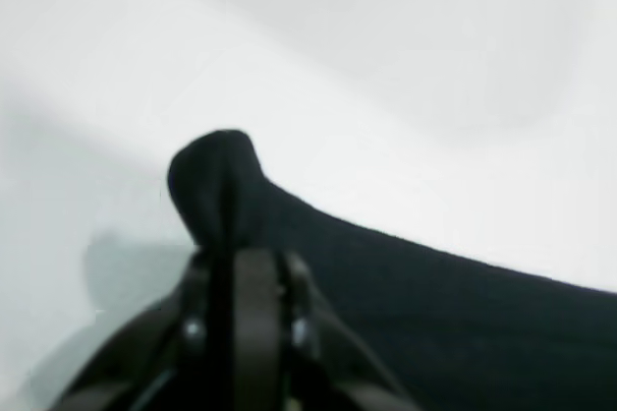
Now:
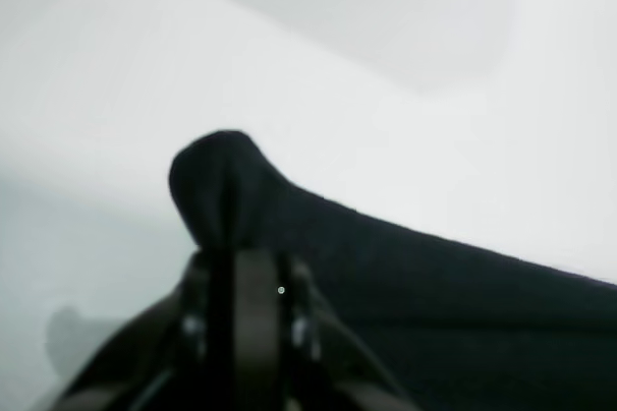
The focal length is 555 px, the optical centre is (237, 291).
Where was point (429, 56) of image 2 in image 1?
[437, 105]
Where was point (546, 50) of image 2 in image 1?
[583, 101]
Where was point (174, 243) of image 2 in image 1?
hidden
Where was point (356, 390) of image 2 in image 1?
on the gripper
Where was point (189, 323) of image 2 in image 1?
on the gripper
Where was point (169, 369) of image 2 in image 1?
on the gripper
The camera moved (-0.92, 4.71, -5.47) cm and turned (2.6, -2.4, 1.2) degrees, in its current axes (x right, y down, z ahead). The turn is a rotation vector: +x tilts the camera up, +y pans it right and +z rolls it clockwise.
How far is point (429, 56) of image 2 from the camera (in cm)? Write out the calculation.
In image 1: (437, 105)
Lens distortion: small
Corrected for the turn = (437, 105) rotated by (-2.6, 2.4, -1.2) degrees = (457, 126)
Shift in y = 126 - 56 = 70 px
Pixels from centre = 126 - 291 = -165 px
Depth = (focal length * move down - pixels from centre * move ahead) / shift = (555 * 4.71 - (-165) * (-5.47)) / 70 = (2614.05 - 902.55) / 70 = 1711.5 / 70 = 24.4 cm
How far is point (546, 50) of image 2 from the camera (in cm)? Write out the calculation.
In image 1: (583, 101)
Lens distortion: small
Corrected for the turn = (583, 101) rotated by (-2.6, 2.4, -1.2) degrees = (607, 116)
Shift in y = 116 - 50 = 66 px
Pixels from centre = 116 - 291 = -175 px
Depth = (focal length * move down - pixels from centre * move ahead) / shift = (555 * 4.71 - (-175) * (-5.47)) / 66 = (2614.05 - 957.25) / 66 = 1656.8 / 66 = 25.1 cm
